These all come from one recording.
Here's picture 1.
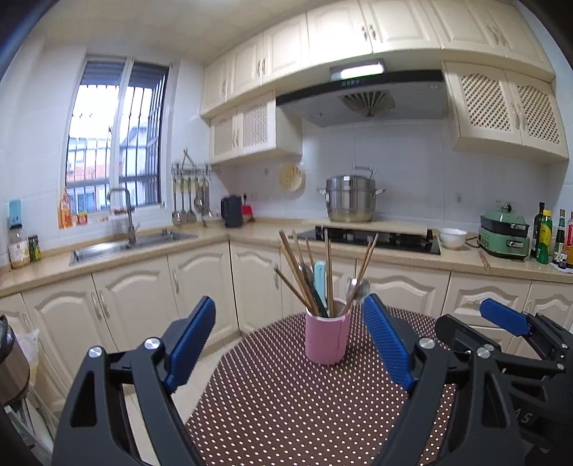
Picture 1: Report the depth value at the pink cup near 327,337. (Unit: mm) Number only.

362

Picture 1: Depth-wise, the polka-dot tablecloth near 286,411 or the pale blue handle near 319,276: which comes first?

polka-dot tablecloth

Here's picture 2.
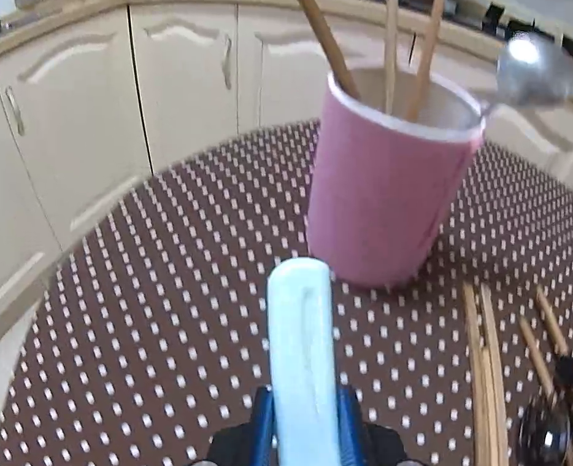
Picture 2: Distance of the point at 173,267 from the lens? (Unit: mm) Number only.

227

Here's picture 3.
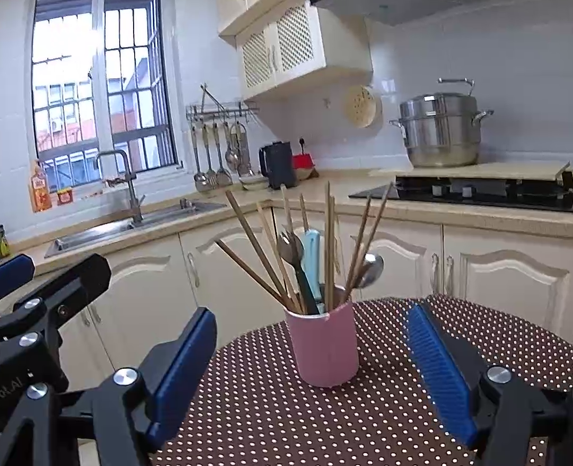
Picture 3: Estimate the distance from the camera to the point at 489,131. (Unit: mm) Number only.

1109

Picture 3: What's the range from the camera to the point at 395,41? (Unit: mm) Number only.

1319

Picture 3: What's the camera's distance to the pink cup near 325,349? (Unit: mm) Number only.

370

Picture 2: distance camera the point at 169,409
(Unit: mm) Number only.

163

